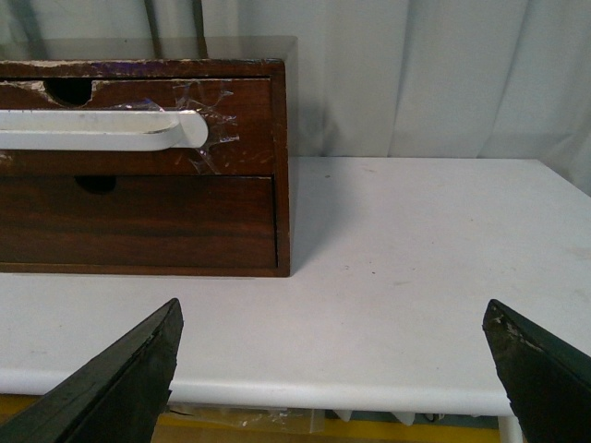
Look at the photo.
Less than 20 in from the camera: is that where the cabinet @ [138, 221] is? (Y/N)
Y
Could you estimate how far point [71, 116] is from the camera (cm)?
Roughly 29.3 cm
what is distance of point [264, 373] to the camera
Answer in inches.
Roughly 11.3 in
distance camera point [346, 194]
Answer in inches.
Roughly 21.7 in
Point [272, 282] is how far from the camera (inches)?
Roughly 14.9 in
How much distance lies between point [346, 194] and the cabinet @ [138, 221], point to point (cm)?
Roughly 30.5 cm
